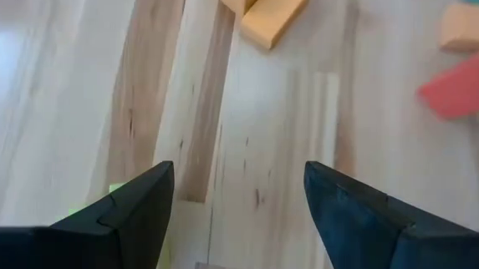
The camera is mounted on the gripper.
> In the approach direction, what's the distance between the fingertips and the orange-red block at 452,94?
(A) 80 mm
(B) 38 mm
(A) 80 mm
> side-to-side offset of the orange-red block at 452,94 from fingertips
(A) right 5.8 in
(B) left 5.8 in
(A) right 5.8 in
